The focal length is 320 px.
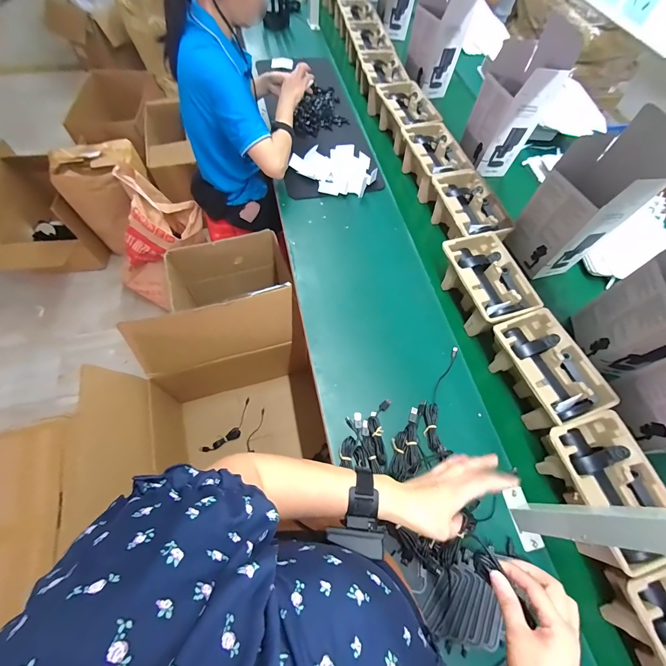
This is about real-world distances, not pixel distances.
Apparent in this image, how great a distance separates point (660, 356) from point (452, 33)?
1.16m

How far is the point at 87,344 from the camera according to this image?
146.7cm

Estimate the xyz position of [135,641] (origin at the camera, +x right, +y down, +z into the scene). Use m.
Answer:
(-0.088, 0.138, 0.143)

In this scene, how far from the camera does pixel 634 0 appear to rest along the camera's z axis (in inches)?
11.76

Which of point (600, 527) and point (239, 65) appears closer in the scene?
point (600, 527)

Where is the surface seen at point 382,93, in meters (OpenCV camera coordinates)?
(0.159, -0.769, 1.028)

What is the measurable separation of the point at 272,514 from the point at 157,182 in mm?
1560

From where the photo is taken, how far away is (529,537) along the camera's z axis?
58.6 centimetres

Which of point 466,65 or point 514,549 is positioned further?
point 466,65

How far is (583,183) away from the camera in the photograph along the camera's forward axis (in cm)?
72.8

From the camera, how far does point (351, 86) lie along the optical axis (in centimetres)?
134.8

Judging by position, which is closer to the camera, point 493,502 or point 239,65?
point 493,502

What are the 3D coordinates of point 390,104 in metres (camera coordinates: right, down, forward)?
(0.182, -0.721, 1.011)

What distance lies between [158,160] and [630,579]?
2.01 meters

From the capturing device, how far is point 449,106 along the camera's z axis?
1.47 m

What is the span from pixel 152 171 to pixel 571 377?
1634 millimetres

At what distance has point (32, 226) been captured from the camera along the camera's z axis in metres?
1.54

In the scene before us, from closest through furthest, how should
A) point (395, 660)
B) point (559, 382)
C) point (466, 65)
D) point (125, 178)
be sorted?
point (395, 660) < point (559, 382) < point (125, 178) < point (466, 65)

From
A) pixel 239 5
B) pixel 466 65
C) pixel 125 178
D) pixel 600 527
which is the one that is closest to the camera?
pixel 600 527

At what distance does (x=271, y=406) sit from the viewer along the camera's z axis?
1121mm

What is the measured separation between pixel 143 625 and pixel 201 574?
0.131 ft

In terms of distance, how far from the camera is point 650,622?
0.45m

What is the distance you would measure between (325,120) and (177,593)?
4.136 ft
